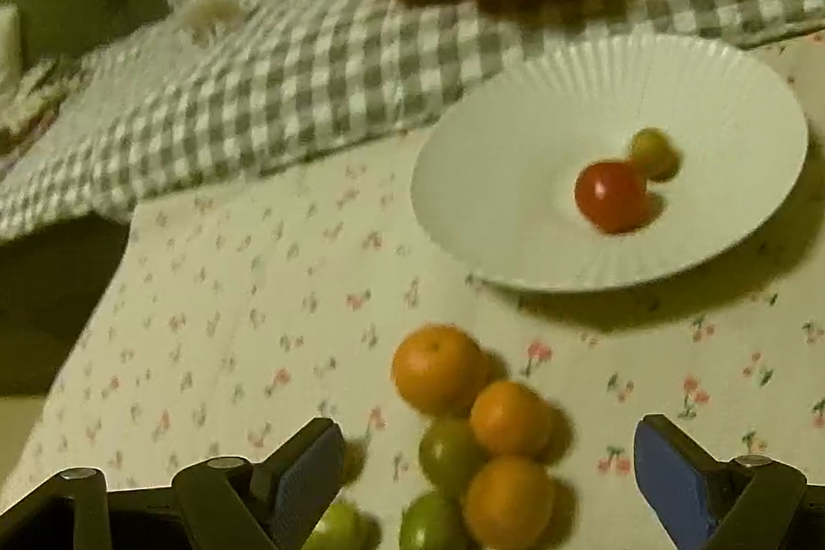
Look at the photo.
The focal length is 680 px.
To get the red tomato @ x=612, y=195 to the horizontal middle of the wrist-camera image, which way does it need to be moved sideways?
[1] left
[2] right
[1]
which direction in depth does the white ribbed plate @ x=496, y=170 travel to get to the smaller orange fruit @ x=512, y=416: farther from the camera or closer to it?
[1] farther
[2] closer
[2]
What is the camera-frame offset (left/right, up/down, forward/back) of the white ribbed plate @ x=496, y=170 relative to the red tomato @ x=612, y=195?
[1] 55 millimeters to the left; 20 millimeters up; 57 millimeters forward
[2] 55 millimeters to the right; 20 millimeters up; 57 millimeters forward
[1]
From this view, does the red tomato @ x=612, y=195 appear narrower than 80 millimeters?
[1] No
[2] Yes
[2]
Hey, in this wrist-cam shot, is the smaller orange fruit @ x=512, y=416 down or up from the white ribbed plate @ x=496, y=170?
[1] up
[2] down
[2]
